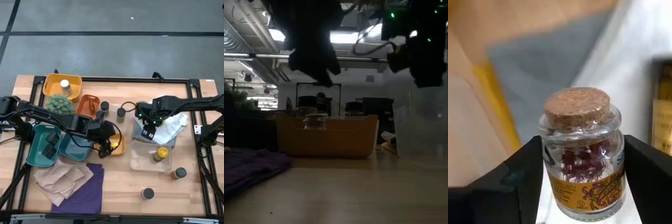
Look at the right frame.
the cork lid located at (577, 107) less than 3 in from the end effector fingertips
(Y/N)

Y

